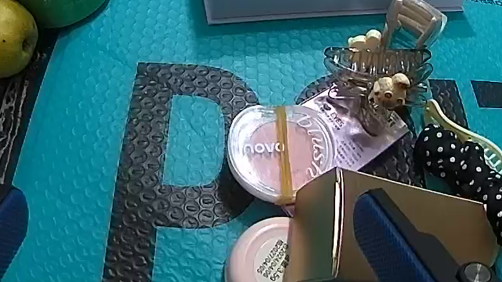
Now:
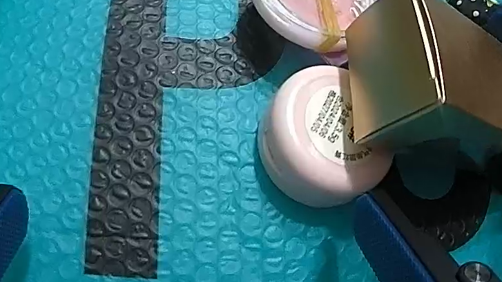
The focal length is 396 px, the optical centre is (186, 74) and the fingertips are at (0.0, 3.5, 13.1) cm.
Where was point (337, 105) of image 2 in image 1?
[282, 251]
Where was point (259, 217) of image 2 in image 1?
out of view
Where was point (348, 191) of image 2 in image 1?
out of view
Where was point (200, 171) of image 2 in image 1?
out of view
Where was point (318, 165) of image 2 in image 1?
out of view
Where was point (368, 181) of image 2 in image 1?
out of view
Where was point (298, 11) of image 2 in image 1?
[260, 175]
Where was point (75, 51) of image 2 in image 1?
[93, 194]
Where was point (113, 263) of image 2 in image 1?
out of view
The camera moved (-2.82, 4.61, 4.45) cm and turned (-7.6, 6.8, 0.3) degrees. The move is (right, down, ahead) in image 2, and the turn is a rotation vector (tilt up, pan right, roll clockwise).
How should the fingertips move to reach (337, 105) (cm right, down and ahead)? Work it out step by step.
Match in image 1: (282, 251)
Lens distortion: large, but it mostly cancels out here
With the camera's turn undone = (282, 251) rotated by (7.6, -6.8, -0.3) degrees = (231, 188)
Disparity in x = 231 - 337 = -106 px
Pixels from centre = 231 - 186 = 45 px
Depth = (focal length * move right - pixels from centre * move ahead) / disparity = (396 * (-2.82) - 45 * 4.45) / (-106) = (-1116.72 - 200.25) / (-106) = -1316.97 / (-106) = 12.4 cm
Right of the camera ~ 5.0 cm
Down from the camera ~ 1.0 cm
Offset = (right, down, depth) - fingertips = (5.0, 1.0, 12.4) - (0.0, 3.5, 13.1) = (5.0, -2.5, -0.7) cm
Between the fingers? no
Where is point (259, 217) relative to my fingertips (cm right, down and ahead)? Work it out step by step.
Match in image 1: out of view, so can't triangulate
Depth ~ 12.8 cm
Right of the camera ~ 2.5 cm
Down from the camera ~ 4.9 cm
Offset = (right, down, depth) - fingertips = (2.5, 4.9, 12.8) - (0.0, 3.5, 13.1) = (2.5, 1.4, -0.3) cm
Between the fingers? maybe
